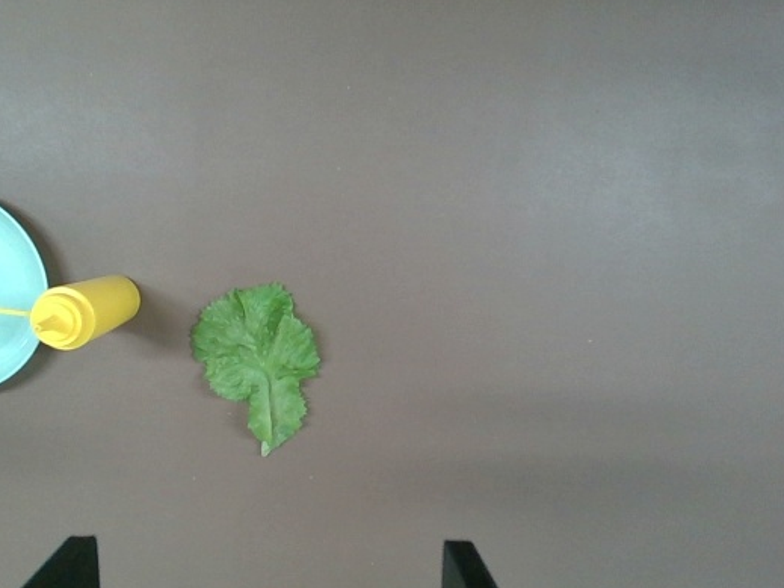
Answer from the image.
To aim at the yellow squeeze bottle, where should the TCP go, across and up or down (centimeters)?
15.7 to the left, then 5.1 up

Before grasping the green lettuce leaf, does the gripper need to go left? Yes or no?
Yes

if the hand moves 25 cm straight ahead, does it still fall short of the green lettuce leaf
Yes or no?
Yes

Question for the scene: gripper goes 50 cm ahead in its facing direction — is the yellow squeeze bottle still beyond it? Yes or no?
No

